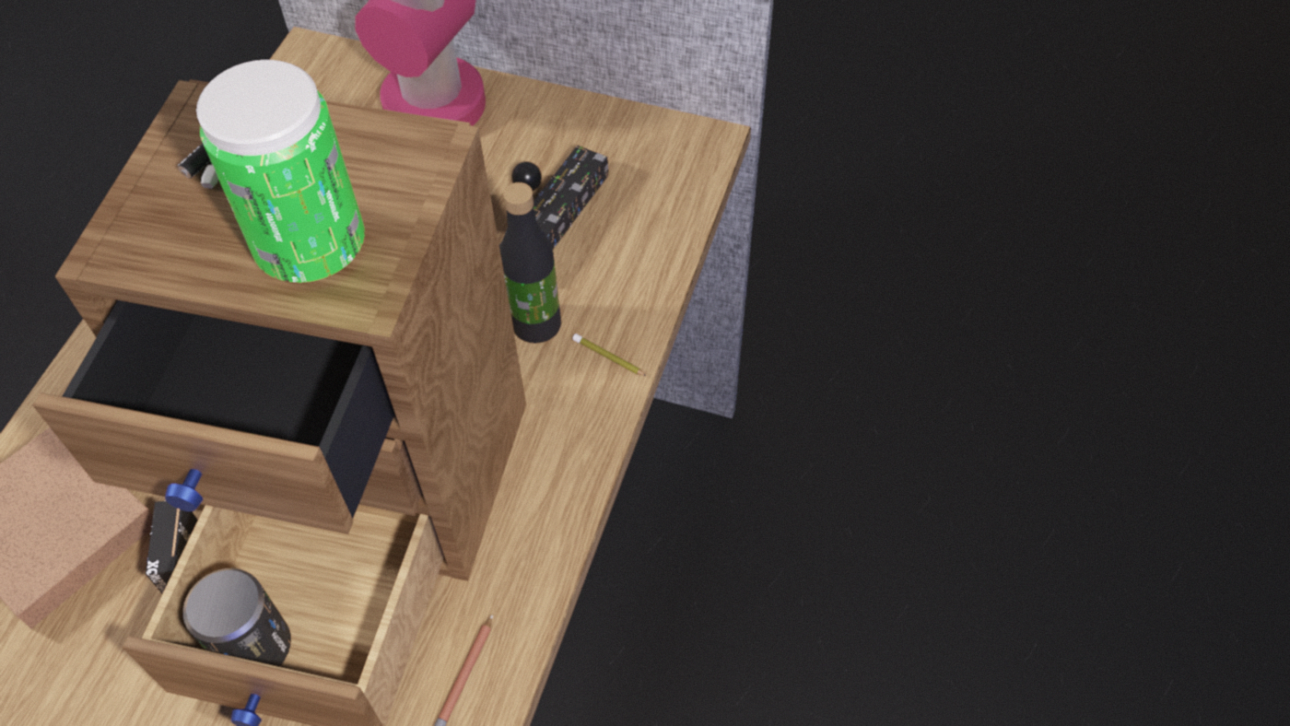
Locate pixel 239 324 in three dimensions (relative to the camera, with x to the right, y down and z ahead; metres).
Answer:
(-0.365, -0.034, 1.090)

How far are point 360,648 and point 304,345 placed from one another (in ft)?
1.087

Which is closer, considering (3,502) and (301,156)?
(301,156)

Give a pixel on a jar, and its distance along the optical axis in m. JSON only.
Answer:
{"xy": [281, 169], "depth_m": 0.835}

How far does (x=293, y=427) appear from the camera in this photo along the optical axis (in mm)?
1028

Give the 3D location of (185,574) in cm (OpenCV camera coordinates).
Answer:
(-44.2, 20.3, 116.6)

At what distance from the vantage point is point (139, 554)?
1297 millimetres

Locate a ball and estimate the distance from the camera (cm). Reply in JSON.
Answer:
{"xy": [527, 174], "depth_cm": 155.1}

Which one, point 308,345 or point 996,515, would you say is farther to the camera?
point 996,515

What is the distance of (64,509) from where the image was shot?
128.9 cm

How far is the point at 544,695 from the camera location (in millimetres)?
1969

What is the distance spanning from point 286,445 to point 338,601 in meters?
0.409

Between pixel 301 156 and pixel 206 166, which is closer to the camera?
pixel 301 156

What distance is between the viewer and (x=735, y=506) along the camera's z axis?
2.158m

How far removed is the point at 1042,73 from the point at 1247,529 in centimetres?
116.4

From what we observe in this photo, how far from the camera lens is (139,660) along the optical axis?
1.114 meters

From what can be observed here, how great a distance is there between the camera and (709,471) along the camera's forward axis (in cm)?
219.9

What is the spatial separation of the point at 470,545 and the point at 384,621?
0.501ft

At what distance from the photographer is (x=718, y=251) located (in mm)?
1880
